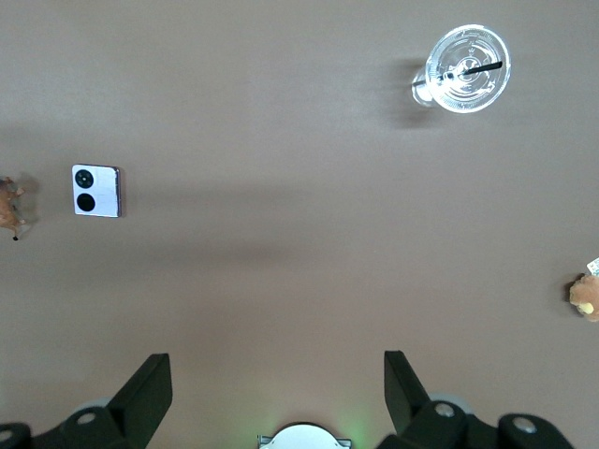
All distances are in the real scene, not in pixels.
Find the distance between the spot at (263,228) and the spot at (377,325).
27.2 centimetres

Range to the spot at (263,228)?
62.3 centimetres

How much is the distance from the spot at (578,170) to the spot at (348,428)?
62.0 centimetres

Determine whether the spot at (348,428) or the spot at (39,73) is closer to the camera.
the spot at (39,73)

Give me the range from the camera to the spot at (377,325).
65.7 centimetres

does the camera sit more than 100 centimetres from the spot at (578,170)
True or false?
false

